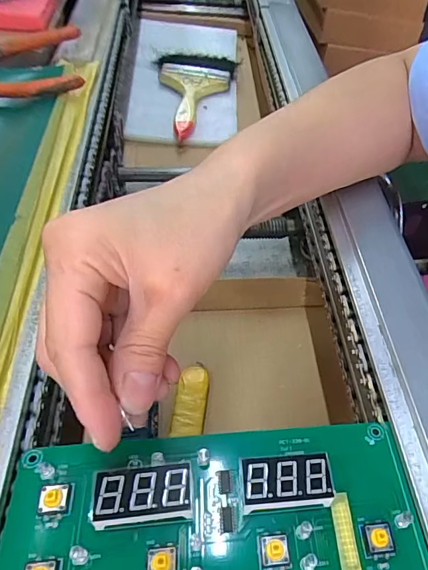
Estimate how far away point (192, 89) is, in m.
0.57
